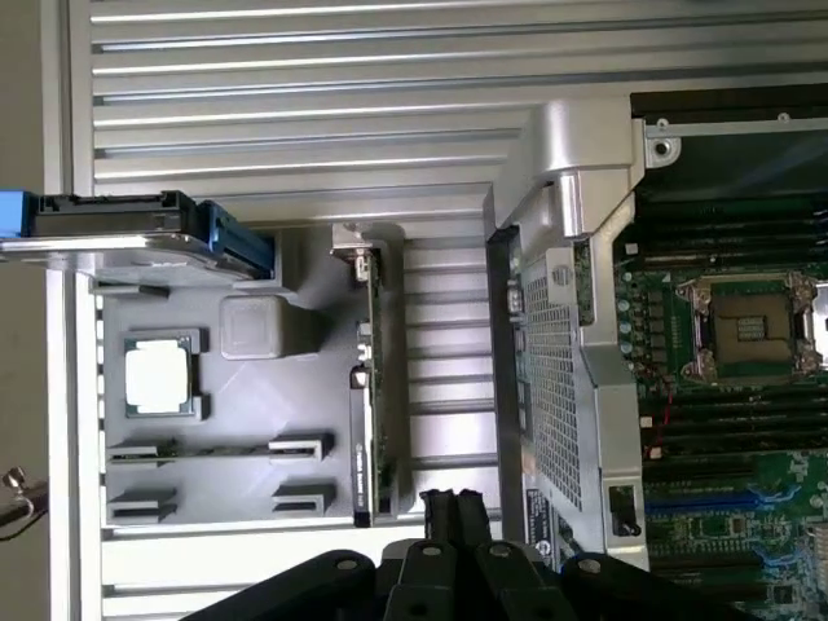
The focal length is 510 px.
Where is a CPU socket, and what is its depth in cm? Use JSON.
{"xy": [752, 317], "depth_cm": 35.2}
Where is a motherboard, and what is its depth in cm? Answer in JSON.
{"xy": [722, 281], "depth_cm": 35.4}
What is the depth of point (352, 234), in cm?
24.9
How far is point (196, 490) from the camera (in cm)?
36.0
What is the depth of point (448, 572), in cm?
9.7
